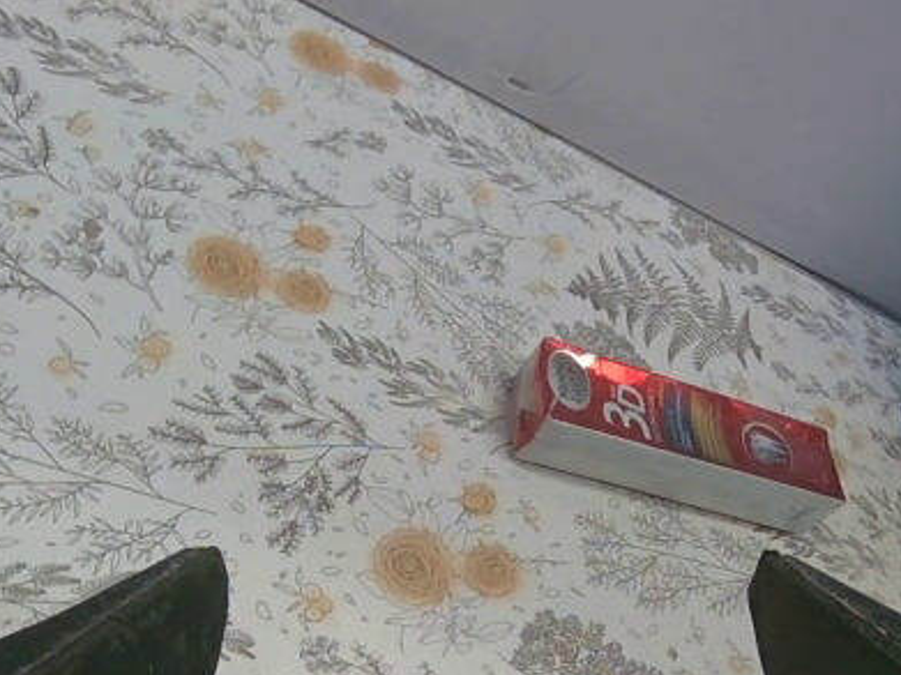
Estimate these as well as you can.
Depth reading at the red carton at pixel (595, 418) (millimeters)? No need to be exact. Just the number.
Answer: 471
From the wrist camera, does the red carton at pixel (595, 418) show up left or right of the gripper?
Answer: right
